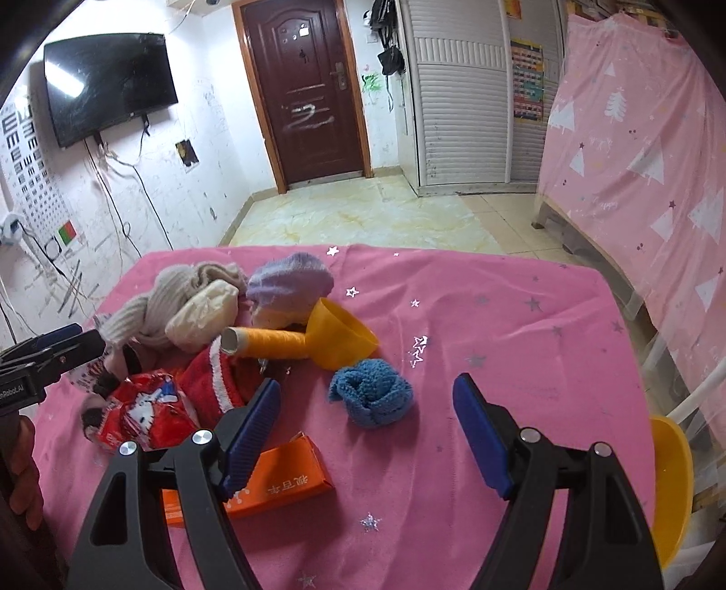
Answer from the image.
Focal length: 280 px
Must the red wrapper go left or right to be in the horizontal centre of the picture? Right.
Is the blue knitted ball wider than 8 centimeters in width? No.
To reach the red wrapper, does the blue knitted ball need to go left or right, judging by the image? Left.
To reach the orange box at [282, 486], which vertical direction in the picture must the blue knitted ball travel? Down.
Where the red wrapper is the reference, is the orange box at [282, 486] right or left of it in the photo? Right.
